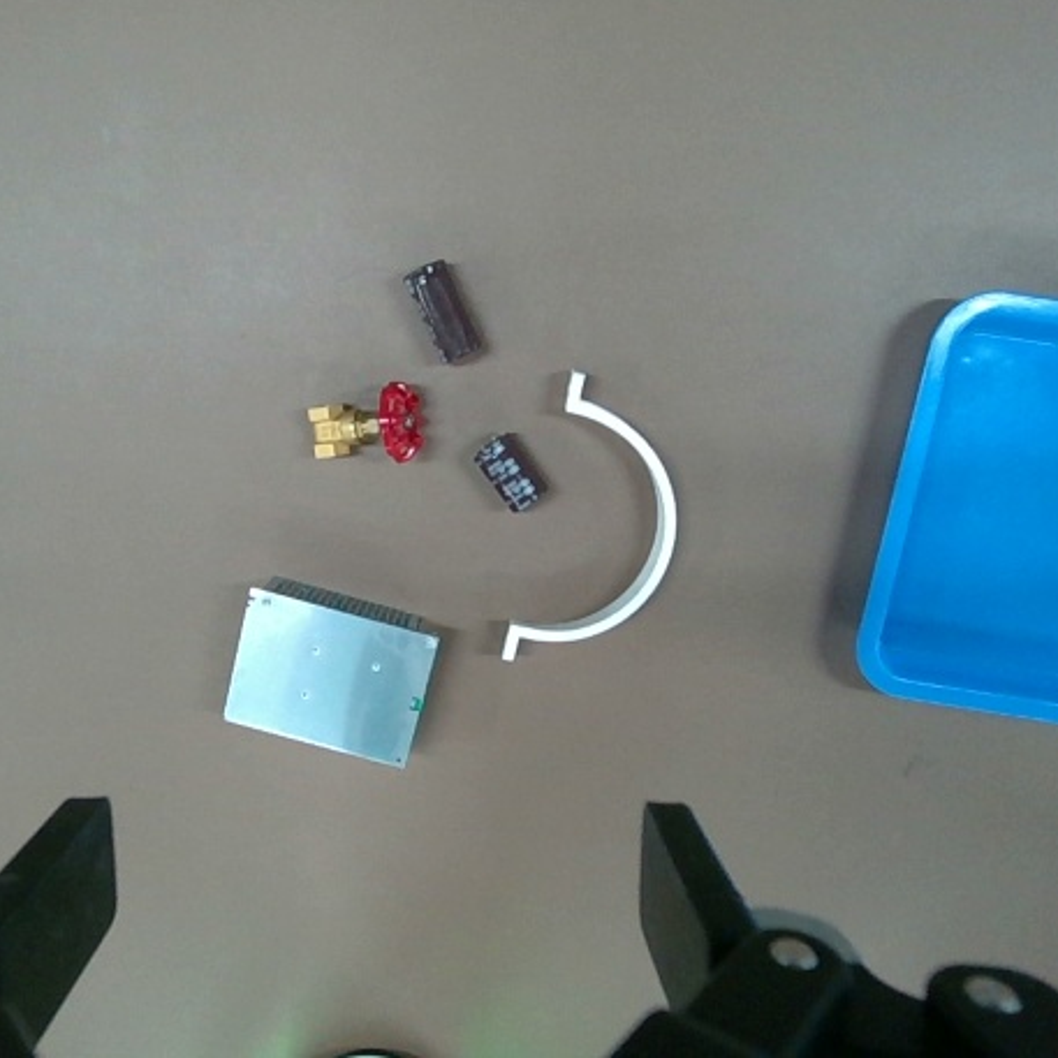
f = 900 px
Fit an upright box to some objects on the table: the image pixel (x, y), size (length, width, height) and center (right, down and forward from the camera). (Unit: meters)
- black capacitor: [454, 334]; [0.064, 0.028, 0.021]; [-0.053, -0.139, 0.578] m

